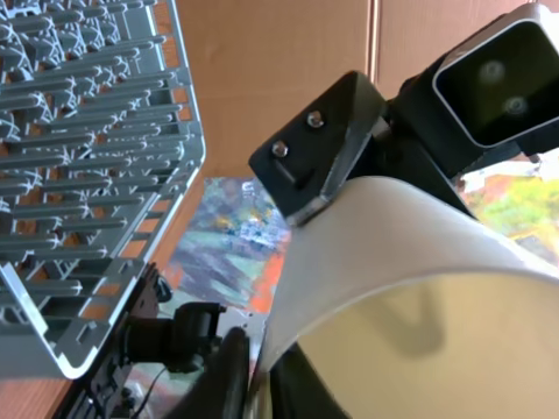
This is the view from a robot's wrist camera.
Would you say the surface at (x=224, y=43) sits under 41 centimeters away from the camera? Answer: No.
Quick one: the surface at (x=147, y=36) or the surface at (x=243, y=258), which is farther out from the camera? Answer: surface at (x=243, y=258)
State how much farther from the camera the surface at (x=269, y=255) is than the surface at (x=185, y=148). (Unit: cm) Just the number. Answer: 30.9
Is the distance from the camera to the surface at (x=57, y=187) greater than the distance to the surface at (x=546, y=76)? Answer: Yes.
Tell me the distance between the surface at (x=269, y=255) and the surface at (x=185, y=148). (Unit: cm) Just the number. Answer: 39.6
